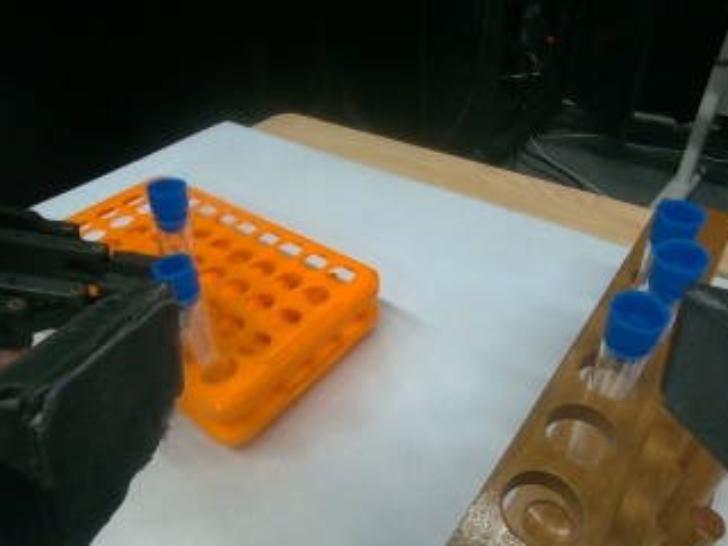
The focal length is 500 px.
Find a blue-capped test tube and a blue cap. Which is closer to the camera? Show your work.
Blue-capped test tube: at (174, 269), depth ≈ 19.9 cm
Blue cap: at (640, 317), depth ≈ 14.7 cm
Depths: 14.7 < 19.9
Closer to the camera: blue cap
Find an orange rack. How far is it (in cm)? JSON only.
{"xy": [287, 292], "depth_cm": 28.6}
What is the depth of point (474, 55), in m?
1.47
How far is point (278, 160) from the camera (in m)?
0.53
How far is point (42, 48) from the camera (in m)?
0.93
